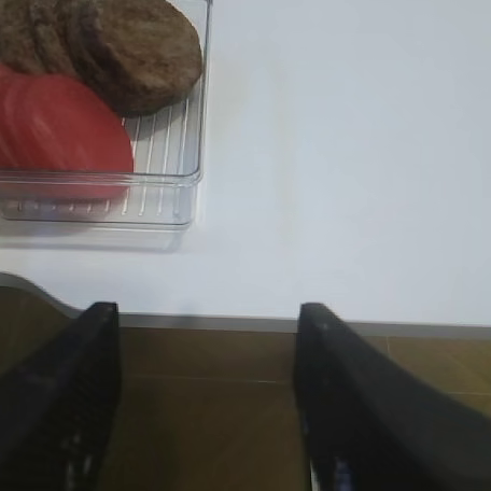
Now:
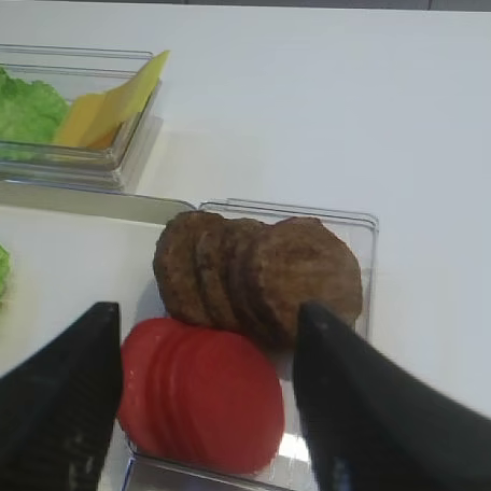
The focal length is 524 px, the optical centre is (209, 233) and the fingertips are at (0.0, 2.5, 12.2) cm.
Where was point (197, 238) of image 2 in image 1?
[31, 1]
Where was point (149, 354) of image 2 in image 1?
out of view
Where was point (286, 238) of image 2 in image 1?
out of view
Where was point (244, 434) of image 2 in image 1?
[91, 157]
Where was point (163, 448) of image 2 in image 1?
[4, 165]
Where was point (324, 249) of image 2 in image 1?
[162, 16]
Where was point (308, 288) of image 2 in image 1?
[147, 43]
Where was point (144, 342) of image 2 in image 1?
out of view
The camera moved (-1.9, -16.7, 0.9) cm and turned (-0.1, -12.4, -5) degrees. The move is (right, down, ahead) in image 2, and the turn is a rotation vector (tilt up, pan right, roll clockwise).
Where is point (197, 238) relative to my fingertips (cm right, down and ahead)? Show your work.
In image 1: (31, 1)
Lens distortion: small
Corrected for the turn = (31, 1) rotated by (0.1, 12.4, 5) degrees = (170, 1)
Parallax in y = 1 - 238 = -237 px
Pixels from centre = 1 - 233 = -232 px
Depth = (focal length · move down - pixels from centre · move ahead) / parallax = (524 · (-16.7) - (-232) · 0.9) / (-237) = (-8750.8 - (-208.8)) / (-237) = -8542 / (-237) = 36.0 cm
Right of the camera = (x - centre x) · depth / focal length = (197 - 209) · 36.0 / 524 = -0.8 cm
Down from the camera = (y - centre y) · depth / focal length = (238 - 233) · 36.0 / 524 = 0.3 cm
Offset = (right, down, depth) - fingertips = (-0.8, 0.3, 36.0) - (0.0, 2.5, 12.2) = (-0.8, -2.2, 23.8) cm
Would the fingertips close on that exact spot? no
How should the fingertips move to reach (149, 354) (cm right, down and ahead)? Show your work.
In image 1: out of view, so can't triangulate
Depth ≈ 32.0 cm
Right of the camera = (x - centre x) · depth / focal length = (149 - 209) · 32.0 / 524 = -3.7 cm
Down from the camera = (y - centre y) · depth / focal length = (354 - 233) · 32.0 / 524 = 7.4 cm
Offset = (right, down, depth) - fingertips = (-3.7, 7.4, 32.0) - (0.0, 2.5, 12.2) = (-3.7, 4.9, 19.8) cm
Would the fingertips close on that exact spot? no
